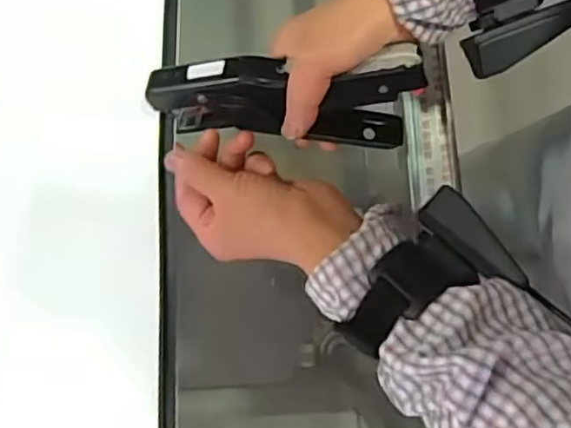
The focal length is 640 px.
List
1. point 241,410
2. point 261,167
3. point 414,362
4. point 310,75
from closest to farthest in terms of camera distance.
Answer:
point 414,362
point 310,75
point 261,167
point 241,410

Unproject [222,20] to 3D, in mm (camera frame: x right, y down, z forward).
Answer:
(-138, -424, 1348)

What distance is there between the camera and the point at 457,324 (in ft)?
1.064

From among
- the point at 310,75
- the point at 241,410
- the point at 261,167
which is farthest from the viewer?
the point at 241,410

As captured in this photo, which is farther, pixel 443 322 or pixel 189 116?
pixel 189 116

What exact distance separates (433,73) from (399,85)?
0.345 ft

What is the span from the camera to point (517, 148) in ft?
2.279

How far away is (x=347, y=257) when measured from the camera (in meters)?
0.353

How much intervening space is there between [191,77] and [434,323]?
20.5cm

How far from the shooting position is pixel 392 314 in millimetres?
342

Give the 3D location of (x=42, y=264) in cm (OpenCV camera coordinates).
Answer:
(-15.2, 2.8, 41.8)

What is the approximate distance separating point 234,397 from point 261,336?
0.197 meters

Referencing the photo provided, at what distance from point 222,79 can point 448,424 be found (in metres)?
0.226

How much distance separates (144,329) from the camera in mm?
427

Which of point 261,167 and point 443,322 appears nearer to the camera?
point 443,322

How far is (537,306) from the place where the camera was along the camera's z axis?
0.350 m

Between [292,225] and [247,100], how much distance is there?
8.5cm

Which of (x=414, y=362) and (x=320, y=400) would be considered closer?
(x=414, y=362)

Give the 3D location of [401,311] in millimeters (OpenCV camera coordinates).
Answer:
(59, 47, 341)

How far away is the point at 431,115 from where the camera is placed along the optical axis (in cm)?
46.7

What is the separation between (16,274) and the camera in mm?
413

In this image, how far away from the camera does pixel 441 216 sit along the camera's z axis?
1.226 feet

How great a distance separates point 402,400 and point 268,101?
185mm
